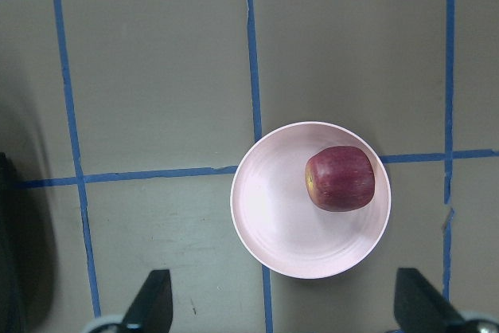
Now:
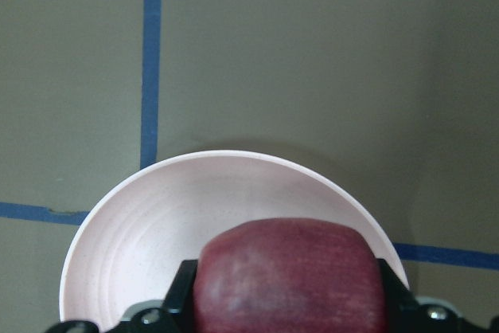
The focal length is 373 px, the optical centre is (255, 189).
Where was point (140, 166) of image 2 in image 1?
[255, 139]
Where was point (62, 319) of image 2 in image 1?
[231, 213]
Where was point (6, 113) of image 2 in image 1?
[188, 125]
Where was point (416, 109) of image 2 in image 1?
[374, 95]
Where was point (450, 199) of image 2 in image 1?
[396, 132]
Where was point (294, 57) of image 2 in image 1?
[318, 81]
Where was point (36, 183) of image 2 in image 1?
[204, 156]
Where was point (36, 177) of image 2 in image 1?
[204, 153]
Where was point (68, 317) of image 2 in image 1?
[233, 212]
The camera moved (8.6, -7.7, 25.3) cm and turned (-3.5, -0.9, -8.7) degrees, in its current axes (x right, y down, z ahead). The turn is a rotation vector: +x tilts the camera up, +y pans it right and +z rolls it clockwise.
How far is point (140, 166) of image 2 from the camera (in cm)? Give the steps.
Match in image 1: (255, 139)
Lens distortion: small
Without the rotation = (255, 139) rotated by (3.5, 0.9, 8.7) degrees = (270, 117)
Disparity in x = 270 − 140 = 130 px
Pixels from centre = 270 − 255 = 15 px
Depth = (focal length × move right − pixels from centre × move ahead) ÷ disparity = (373 × 8.6 − 15 × 25.3) ÷ 130 = (3207.8 − 379.5) ÷ 130 = 2828.3 ÷ 130 = 21.8 cm
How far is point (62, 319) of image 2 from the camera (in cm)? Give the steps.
Match in image 1: (231, 213)
Lens distortion: small
Without the rotation = (231, 213) rotated by (3.5, 0.9, 8.7) degrees = (235, 187)
Disparity in x = 235 − 62 = 173 px
Pixels from centre = 235 − 255 = -20 px
Depth = (focal length × move right − pixels from centre × move ahead) ÷ disparity = (373 × 8.6 − (-20) × 25.3) ÷ 173 = (3207.8 − (-506)) ÷ 173 = 3713.8 ÷ 173 = 21.5 cm
